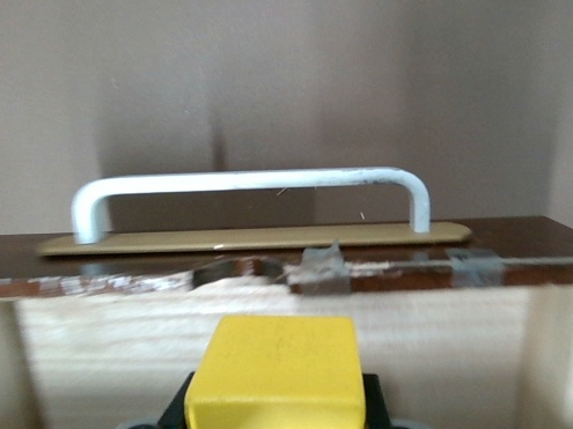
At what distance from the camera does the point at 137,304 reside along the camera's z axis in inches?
10.23

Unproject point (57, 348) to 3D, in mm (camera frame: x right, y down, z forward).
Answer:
(-136, 80, 270)

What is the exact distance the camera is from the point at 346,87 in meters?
0.338

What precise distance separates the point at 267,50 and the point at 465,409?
11.09 inches

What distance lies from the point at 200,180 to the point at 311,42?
0.176m

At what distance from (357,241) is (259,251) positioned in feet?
0.144

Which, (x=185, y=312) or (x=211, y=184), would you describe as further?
(x=185, y=312)

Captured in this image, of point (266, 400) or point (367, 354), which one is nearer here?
point (266, 400)

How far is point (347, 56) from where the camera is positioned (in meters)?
0.333

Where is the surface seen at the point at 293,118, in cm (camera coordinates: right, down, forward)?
(0.6, -7.3, 34.6)

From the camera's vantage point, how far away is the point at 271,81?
0.341 m

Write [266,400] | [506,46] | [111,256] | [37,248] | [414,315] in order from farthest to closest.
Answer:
[506,46] → [414,315] → [37,248] → [111,256] → [266,400]

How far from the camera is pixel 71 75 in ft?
1.148

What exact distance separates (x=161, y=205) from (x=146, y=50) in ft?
0.386

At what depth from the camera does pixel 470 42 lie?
12.78 inches

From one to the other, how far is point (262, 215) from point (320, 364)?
0.240 m

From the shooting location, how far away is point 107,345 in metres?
0.268

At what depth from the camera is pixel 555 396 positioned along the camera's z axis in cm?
21.7

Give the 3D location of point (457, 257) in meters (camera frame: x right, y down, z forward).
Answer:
(0.071, 0.018, 0.180)

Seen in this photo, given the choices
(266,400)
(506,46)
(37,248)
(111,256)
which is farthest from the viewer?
(506,46)

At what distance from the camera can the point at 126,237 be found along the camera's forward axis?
225 millimetres

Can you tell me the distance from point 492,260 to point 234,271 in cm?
10.7
